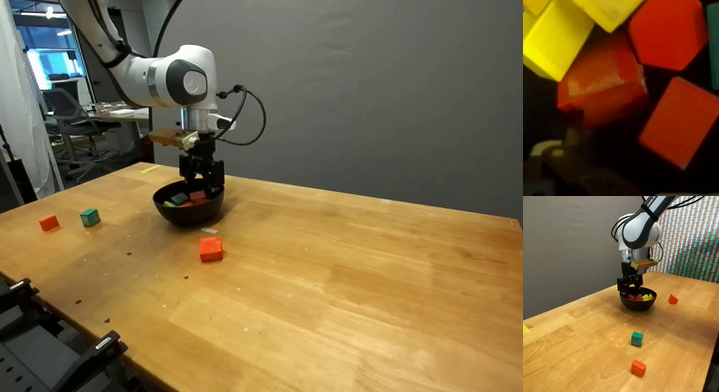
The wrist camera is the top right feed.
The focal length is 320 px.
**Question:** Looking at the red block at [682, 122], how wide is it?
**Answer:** Best guess: 26mm.

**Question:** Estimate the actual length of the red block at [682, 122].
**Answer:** Looks like 36mm.

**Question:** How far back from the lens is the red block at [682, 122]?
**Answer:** That's 144mm.

